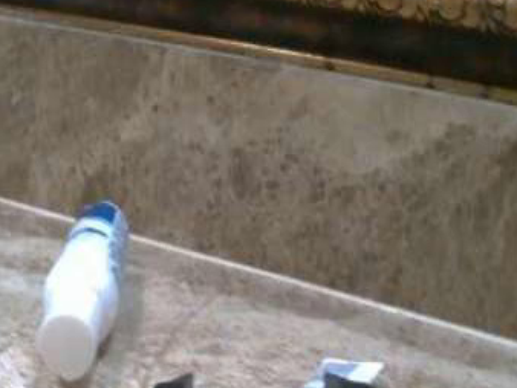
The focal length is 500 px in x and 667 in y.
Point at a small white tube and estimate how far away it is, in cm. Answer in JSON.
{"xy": [83, 284], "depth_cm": 24.4}
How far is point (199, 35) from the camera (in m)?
0.382
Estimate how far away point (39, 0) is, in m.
0.413
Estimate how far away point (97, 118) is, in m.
0.414
